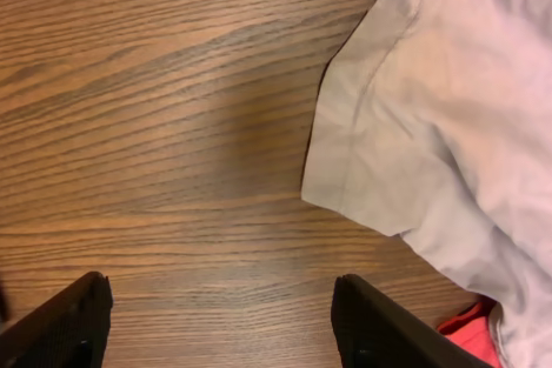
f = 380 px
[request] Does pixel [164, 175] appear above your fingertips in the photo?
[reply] Yes.
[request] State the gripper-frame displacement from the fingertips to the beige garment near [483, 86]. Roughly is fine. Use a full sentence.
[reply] Seen from the gripper's frame, the fingertips reach the beige garment near [483, 86] by moving 162 mm right, 12 mm up and 161 mm forward.
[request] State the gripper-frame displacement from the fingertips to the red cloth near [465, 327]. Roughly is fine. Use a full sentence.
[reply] Seen from the gripper's frame, the fingertips reach the red cloth near [465, 327] by moving 180 mm right, 160 mm down and 130 mm forward.
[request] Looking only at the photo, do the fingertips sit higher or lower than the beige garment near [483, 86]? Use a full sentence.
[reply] In the photo, the fingertips appear lower than the beige garment near [483, 86].
